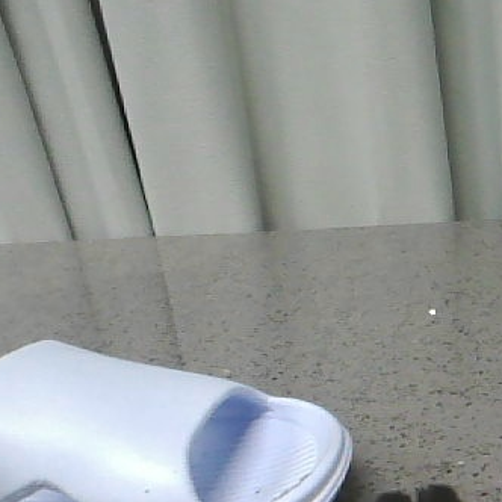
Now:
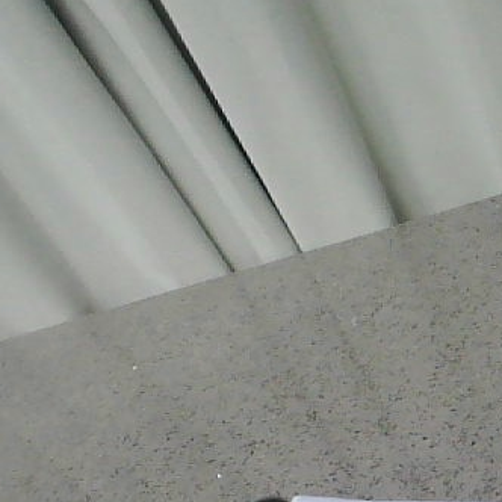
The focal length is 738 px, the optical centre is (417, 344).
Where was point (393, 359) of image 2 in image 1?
[217, 314]
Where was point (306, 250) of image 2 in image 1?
[160, 234]
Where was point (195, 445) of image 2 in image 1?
out of view
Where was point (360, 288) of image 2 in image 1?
[205, 265]
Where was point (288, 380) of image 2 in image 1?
[94, 317]
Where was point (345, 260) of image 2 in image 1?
[198, 246]
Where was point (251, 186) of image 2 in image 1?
[122, 153]
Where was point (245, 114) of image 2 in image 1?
[137, 75]
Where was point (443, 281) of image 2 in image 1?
[292, 271]
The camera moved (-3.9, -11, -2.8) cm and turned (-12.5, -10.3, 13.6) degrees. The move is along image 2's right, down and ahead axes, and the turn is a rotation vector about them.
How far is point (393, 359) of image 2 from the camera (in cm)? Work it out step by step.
Match in image 1: (217, 314)
Lens distortion: small
Corrected for the turn = (217, 314) rotated by (12.5, 10.3, -13.6) degrees = (330, 186)
Disparity in y = 186 − 359 = -173 px
Pixels from centre = 186 − 344 = -158 px
Depth = (focal length × move down − pixels from centre × move ahead) ÷ disparity = (738 × (-11) − (-158) × (-2.8)) ÷ (-173) = (-8118 − 442.4) ÷ (-173) = -8560.4 ÷ (-173) = 49.5 cm
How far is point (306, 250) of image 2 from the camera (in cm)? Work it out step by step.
Match in image 1: (160, 234)
Lens distortion: small
Corrected for the turn = (160, 234) rotated by (12.5, 10.3, -13.6) degrees = (255, 122)
Disparity in y = 122 − 250 = -128 px
Pixels from centre = 122 − 344 = -222 px
Depth = (focal length × move down − pixels from centre × move ahead) ÷ disparity = (738 × (-11) − (-222) × (-2.8)) ÷ (-128) = (-8118 − 621.6) ÷ (-128) = -8739.6 ÷ (-128) = 68.3 cm
